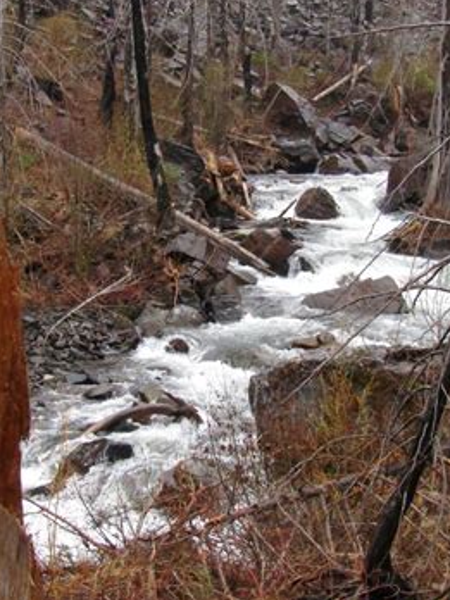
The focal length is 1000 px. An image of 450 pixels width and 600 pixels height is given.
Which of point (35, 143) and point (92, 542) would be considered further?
point (35, 143)

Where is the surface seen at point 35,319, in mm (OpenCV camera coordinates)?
(-2214, 230, 11596)

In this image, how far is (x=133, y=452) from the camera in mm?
8420

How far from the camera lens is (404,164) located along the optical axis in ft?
49.7

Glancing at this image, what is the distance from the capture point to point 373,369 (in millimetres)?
7722

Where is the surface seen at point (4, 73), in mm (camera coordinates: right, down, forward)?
(-2450, -2516, 10913)

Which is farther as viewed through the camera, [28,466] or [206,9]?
[206,9]

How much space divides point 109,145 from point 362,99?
422 inches

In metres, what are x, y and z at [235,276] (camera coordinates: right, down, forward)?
(0.14, -0.31, 13.26)

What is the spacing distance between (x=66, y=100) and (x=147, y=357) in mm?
6509

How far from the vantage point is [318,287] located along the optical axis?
13.5 metres

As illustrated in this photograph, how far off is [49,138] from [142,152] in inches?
57.3

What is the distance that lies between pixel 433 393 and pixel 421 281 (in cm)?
45

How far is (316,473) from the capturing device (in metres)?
6.54

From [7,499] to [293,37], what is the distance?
27.4m

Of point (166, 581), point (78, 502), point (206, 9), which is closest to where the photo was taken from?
point (166, 581)

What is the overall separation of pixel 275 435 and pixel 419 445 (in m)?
3.14

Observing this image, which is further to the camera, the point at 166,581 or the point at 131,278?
the point at 131,278

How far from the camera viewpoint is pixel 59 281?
1252 cm

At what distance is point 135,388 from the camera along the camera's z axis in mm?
10098

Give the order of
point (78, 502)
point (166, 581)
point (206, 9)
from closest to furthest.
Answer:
point (166, 581) → point (78, 502) → point (206, 9)

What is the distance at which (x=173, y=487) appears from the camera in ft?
22.1

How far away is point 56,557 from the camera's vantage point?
5445mm
